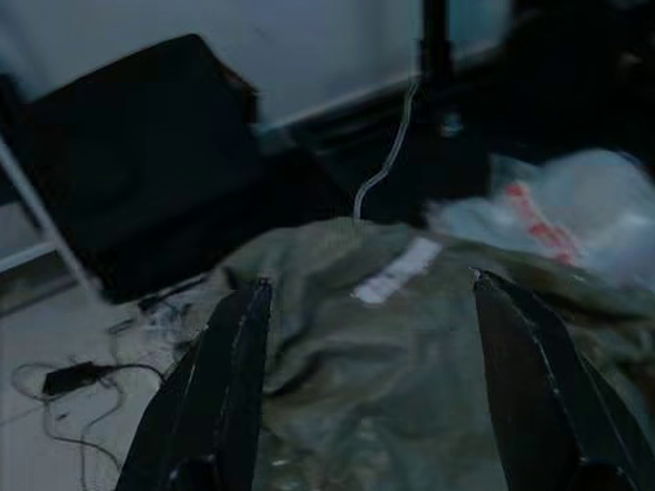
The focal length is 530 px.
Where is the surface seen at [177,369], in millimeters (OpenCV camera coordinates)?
(-24, 20, 86)

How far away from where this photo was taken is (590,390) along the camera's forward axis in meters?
0.08

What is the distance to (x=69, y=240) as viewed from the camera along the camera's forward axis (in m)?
1.17

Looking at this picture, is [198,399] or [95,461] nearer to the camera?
[198,399]

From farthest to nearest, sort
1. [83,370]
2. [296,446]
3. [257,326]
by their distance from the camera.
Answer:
[83,370] > [296,446] > [257,326]

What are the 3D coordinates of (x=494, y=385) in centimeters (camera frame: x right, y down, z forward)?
(3.3, 2.7, 10.6)

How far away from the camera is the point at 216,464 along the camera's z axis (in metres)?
0.07

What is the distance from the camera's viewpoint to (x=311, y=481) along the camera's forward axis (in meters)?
0.51

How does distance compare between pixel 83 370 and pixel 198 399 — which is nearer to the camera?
pixel 198 399

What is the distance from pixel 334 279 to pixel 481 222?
46.7cm

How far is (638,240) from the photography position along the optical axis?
88.6 cm

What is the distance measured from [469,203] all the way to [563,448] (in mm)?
974

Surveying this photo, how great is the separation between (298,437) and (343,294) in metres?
0.15

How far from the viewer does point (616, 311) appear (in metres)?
0.64

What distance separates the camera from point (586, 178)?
956mm

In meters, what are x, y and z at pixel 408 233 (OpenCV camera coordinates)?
(0.091, -0.014, 0.600)

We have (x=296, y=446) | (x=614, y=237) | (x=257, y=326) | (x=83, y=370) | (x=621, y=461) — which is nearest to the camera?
(x=621, y=461)

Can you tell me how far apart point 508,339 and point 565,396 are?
2.1 centimetres

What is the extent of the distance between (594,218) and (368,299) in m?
0.53

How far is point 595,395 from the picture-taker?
0.08 metres

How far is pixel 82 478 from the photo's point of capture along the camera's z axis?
39.07 inches

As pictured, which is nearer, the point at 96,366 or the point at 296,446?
the point at 296,446

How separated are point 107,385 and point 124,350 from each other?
0.278 feet
